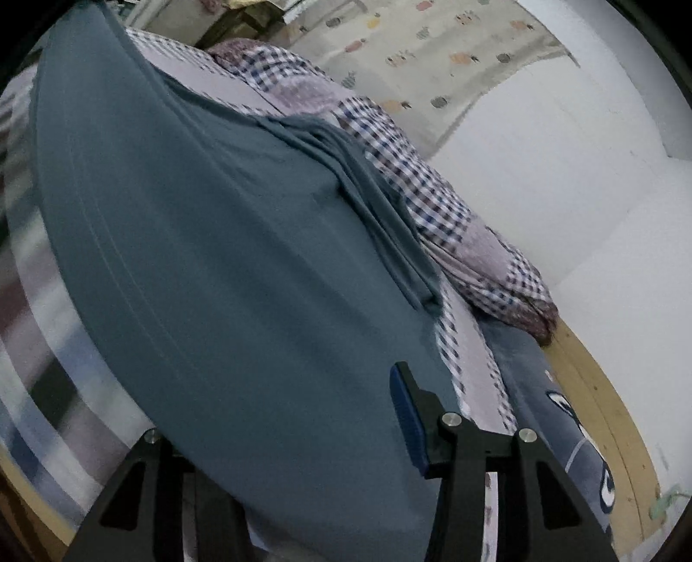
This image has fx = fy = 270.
am i right that the point at x=435, y=408 is further from camera than the point at x=488, y=302
(Y/N)
N

Distance of the point at x=291, y=351 from the lens?
15.1 centimeters

Which is more close to camera, the point at x=530, y=250 or the point at x=354, y=279?
the point at x=354, y=279

Say the depth of the point at x=357, y=374.
18.0 centimeters

What is the depth value of the point at x=499, y=242?
95.0 centimeters

